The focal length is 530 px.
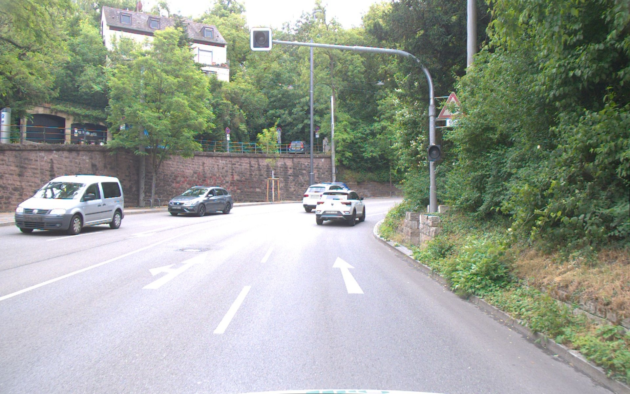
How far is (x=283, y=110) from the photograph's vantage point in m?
62.7

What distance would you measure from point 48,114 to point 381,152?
1273 inches

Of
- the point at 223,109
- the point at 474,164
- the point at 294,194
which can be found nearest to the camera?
the point at 474,164

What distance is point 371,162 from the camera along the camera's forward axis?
181 ft

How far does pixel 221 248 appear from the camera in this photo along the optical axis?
1447cm

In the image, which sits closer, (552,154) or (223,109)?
(552,154)

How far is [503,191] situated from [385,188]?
4410 cm

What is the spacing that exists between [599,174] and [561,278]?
1380mm

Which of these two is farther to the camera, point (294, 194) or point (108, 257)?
point (294, 194)

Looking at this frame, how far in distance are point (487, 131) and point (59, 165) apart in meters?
24.5

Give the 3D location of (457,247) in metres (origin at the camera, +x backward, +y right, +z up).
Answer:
(-9.44, 2.45, -0.91)

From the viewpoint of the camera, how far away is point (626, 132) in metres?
6.28

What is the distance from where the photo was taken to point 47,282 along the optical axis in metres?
8.86

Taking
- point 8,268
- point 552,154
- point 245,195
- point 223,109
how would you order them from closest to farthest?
point 552,154 → point 8,268 → point 245,195 → point 223,109

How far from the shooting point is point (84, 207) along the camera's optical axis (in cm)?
1694

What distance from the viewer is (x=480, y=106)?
1052 cm

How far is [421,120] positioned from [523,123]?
9.12 meters

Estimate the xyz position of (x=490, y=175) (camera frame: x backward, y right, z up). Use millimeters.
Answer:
(-11265, 3618, 363)

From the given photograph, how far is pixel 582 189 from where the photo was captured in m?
7.50

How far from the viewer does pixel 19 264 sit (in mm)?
10677

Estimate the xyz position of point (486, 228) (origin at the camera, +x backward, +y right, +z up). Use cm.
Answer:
(-1135, 356, -70)

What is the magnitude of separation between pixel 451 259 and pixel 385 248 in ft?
21.5
